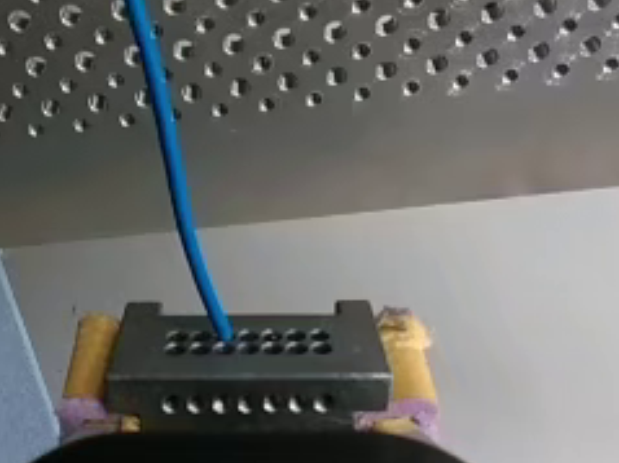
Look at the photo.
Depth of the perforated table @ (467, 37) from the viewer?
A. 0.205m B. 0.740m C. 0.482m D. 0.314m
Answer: D
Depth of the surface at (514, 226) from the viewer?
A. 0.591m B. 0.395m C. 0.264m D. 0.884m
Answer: B
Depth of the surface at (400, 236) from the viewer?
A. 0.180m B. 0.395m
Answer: B
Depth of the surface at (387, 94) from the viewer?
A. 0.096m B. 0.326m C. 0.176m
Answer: B
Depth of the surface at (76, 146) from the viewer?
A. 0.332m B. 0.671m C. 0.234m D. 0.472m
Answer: A
